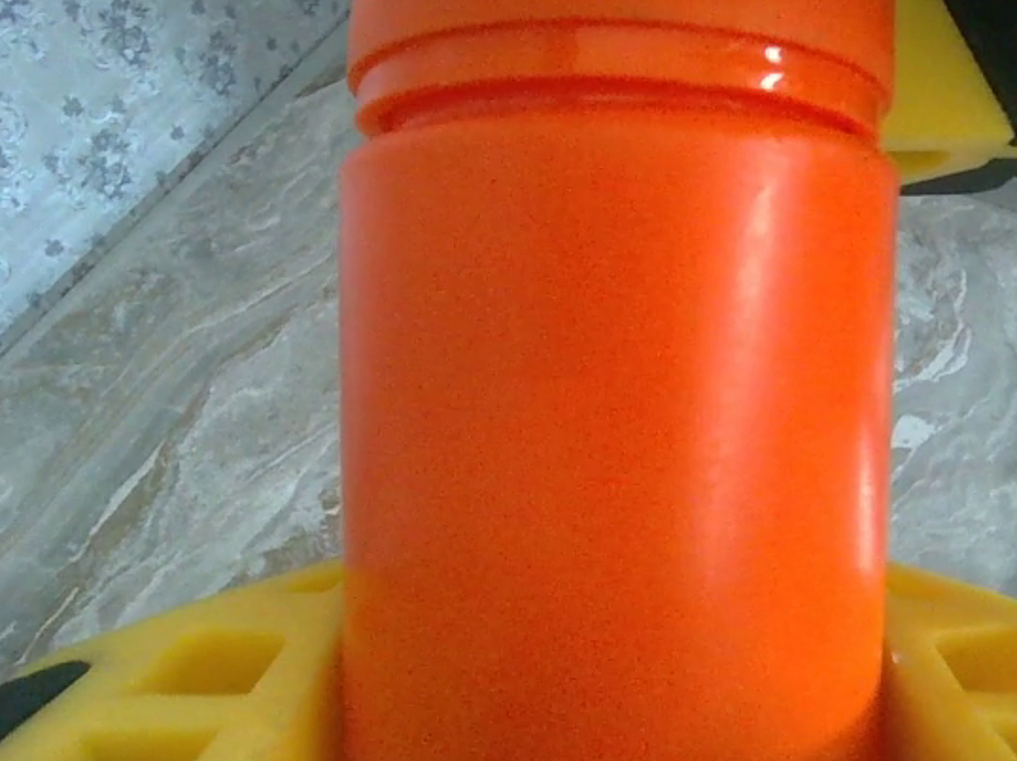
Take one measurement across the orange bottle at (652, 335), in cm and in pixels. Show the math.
Real span ≈ 4.6 cm
Edge pixels: (343, 335), (891, 335)
Span in pixels = 891 - 343 = 548 px
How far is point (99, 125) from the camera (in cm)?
45.3
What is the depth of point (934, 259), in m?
0.544
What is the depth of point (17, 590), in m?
0.353
